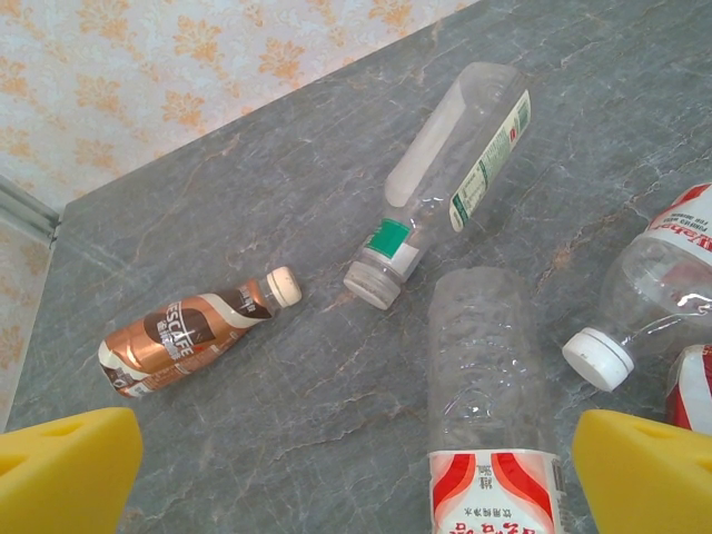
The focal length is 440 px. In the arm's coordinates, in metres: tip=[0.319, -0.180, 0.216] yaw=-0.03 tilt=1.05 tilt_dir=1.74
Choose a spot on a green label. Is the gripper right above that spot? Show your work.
Green label: at (392, 233)
Going straight down, the gripper lands at: (459, 493)
Error right in the image ≈ -0.027 m
Error up in the image ≈ 0.169 m
Image right, in the arm's axes = (cos(yaw), sin(yaw)) = (cos(-0.03), sin(-0.03)) = (1.000, -0.030)
Image up, in the arm's axes = (-sin(yaw), cos(yaw)) = (0.030, 1.000)
Move = error right × image right + error up × image up = -0.027 × (1.000, -0.030) + 0.169 × (0.030, 1.000) = (-0.022, 0.170) m
New position = tip + move = (0.319, -0.180) + (-0.022, 0.170) = (0.297, -0.010) m
Length of the move = √((-0.022)² + 0.170²) = 0.171 m
Lined up (within 0.02 m)? 0.171 ≥ 0.02, so no
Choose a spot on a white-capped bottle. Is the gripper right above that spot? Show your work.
White-capped bottle: at (436, 186)
Going straight down, the gripper lands at: (459, 493)
Error right in the image ≈ 0.010 m, ignoring height (the point only appears left of the landing spot because of the viewpoint)
Error up in the image ≈ 0.193 m
Image right, in the arm's axes = (cos(yaw), sin(yaw)) = (cos(-0.03), sin(-0.03)) = (1.000, -0.030)
Image up, in the arm's axes = (-sin(yaw), cos(yaw)) = (0.030, 1.000)
Move = error right × image right + error up × image up = 0.010 × (1.000, -0.030) + 0.193 × (0.030, 1.000) = (0.016, 0.193) m
New position = tip + move = (0.319, -0.180) + (0.016, 0.193) = (0.335, 0.013) m
Length of the move = √(0.016² + 0.193²) = 0.194 m
Lined up (within 0.02 m)? 0.194 ≥ 0.02, so no
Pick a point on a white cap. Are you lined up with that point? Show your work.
White cap: at (592, 353)
Going straight down, the gripper lands at: (459, 493)
Error right in the image ≈ 0.077 m
Error up in the image ≈ 0.063 m
Image right, in the arm's axes = (cos(yaw), sin(yaw)) = (cos(-0.03), sin(-0.03)) = (1.000, -0.030)
Image up, in the arm's axes = (-sin(yaw), cos(yaw)) = (0.030, 1.000)
Move = error right × image right + error up × image up = 0.077 × (1.000, -0.030) + 0.063 × (0.030, 1.000) = (0.079, 0.061) m
New position = tip + move = (0.319, -0.180) + (0.079, 0.061) = (0.398, -0.119) m
Length of the move = √(0.079² + 0.061²) = 0.100 m
Lined up (within 0.02 m)? 0.100 ≥ 0.02, so no
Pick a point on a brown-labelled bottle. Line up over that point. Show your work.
Brown-labelled bottle: at (184, 336)
Going straight down, the gripper lands at: (459, 493)
Error right in the image ≈ -0.198 m
Error up in the image ≈ 0.116 m
Image right, in the arm's axes = (cos(yaw), sin(yaw)) = (cos(-0.03), sin(-0.03)) = (1.000, -0.030)
Image up, in the arm's axes = (-sin(yaw), cos(yaw)) = (0.030, 1.000)
Move = error right × image right + error up × image up = -0.198 × (1.000, -0.030) + 0.116 × (0.030, 1.000) = (-0.195, 0.122) m
New position = tip + move = (0.319, -0.180) + (-0.195, 0.122) = (0.124, -0.058) m
Length of the move = √((-0.195)² + 0.122²) = 0.230 m
Lined up before moving (within 0.02 m)? 0.230 ≥ 0.02, so no
